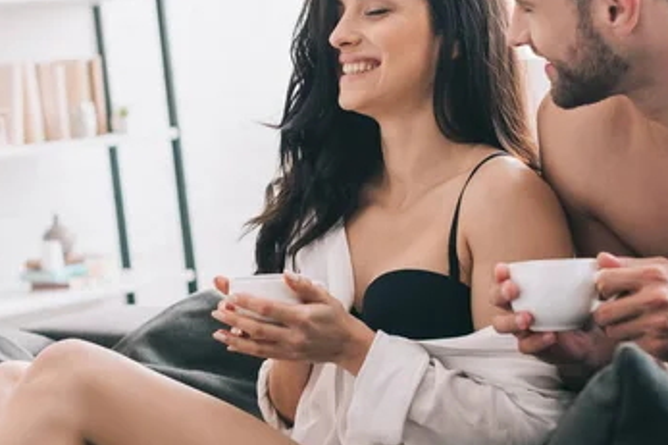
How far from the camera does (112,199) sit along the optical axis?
15.8 feet

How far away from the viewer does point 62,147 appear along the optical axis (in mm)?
4228

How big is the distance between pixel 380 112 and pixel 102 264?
237 centimetres

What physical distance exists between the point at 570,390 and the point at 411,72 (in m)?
0.49

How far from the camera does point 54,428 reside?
1.82 meters

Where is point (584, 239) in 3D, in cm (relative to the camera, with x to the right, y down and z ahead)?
(34, 2, 204)

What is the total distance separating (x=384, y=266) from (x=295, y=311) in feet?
1.13

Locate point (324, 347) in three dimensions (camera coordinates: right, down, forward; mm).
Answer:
(-12, 149, 1796)

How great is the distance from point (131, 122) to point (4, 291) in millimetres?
735

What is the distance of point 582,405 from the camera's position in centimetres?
141

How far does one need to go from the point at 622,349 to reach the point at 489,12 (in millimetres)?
838

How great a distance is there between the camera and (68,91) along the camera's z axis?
14.1ft

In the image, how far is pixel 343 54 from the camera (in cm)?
211

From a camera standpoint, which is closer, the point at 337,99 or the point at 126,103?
the point at 337,99

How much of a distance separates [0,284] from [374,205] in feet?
8.53

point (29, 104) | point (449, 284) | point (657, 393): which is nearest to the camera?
point (657, 393)

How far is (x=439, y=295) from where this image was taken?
6.36 ft

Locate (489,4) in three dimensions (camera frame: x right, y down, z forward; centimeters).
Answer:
(22, -30, 210)

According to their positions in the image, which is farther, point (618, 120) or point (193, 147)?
point (193, 147)

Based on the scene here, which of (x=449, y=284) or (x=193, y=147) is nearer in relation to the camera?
(x=449, y=284)

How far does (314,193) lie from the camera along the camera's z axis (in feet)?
7.21

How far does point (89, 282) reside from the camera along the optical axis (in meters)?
4.32

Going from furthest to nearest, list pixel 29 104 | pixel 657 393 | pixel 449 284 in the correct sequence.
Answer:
pixel 29 104 > pixel 449 284 > pixel 657 393
